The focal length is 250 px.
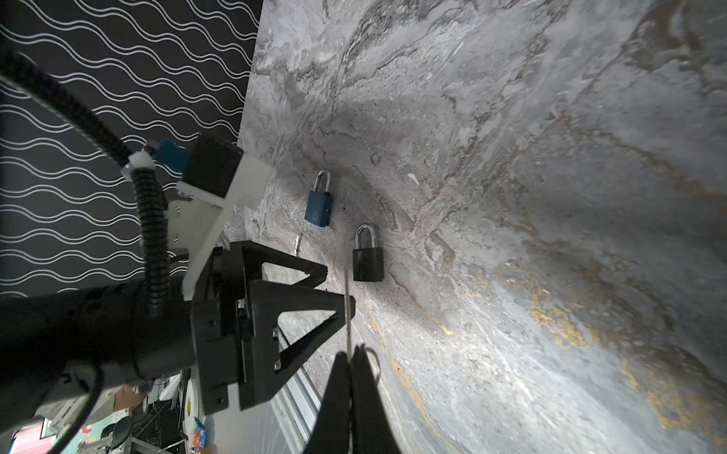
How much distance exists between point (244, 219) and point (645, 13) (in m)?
0.53

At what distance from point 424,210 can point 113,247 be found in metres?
0.70

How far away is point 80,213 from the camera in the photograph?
52.0 cm

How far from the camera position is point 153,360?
14.4cm

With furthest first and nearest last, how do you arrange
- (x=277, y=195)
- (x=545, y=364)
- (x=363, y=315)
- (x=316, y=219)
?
(x=277, y=195) → (x=316, y=219) → (x=363, y=315) → (x=545, y=364)

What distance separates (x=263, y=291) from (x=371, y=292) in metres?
0.12

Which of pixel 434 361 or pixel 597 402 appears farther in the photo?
pixel 434 361

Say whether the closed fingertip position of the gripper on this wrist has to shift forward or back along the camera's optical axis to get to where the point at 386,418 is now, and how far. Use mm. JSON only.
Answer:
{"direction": "back", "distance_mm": 30}

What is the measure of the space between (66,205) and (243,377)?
62.6 centimetres

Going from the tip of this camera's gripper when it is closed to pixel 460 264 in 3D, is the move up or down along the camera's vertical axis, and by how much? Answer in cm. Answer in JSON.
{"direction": "up", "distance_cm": 2.2}

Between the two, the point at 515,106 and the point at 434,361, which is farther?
the point at 434,361

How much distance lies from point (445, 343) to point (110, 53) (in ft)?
2.33

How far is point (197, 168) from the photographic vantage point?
5.62 inches

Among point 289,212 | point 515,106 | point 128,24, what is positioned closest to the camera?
point 515,106

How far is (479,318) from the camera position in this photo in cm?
16.4

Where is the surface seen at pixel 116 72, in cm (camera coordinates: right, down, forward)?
(-45.3, -27.0, 49.1)

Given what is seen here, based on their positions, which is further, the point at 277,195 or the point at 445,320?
the point at 277,195

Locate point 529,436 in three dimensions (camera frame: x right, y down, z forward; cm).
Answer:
(9.8, 11.1, 13.9)

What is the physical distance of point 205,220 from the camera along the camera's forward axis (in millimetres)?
152

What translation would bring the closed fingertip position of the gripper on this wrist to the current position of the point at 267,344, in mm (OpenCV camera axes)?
(-48, 17, 55)

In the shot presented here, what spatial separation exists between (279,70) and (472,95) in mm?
373

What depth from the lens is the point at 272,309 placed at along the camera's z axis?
14.7cm

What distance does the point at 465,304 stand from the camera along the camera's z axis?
0.561 feet

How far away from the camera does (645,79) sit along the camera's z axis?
11.8 cm

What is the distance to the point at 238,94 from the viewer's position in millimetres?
627

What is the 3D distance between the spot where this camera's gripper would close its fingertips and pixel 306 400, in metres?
0.25

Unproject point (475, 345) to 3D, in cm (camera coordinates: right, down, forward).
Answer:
(8.1, 7.6, 16.5)
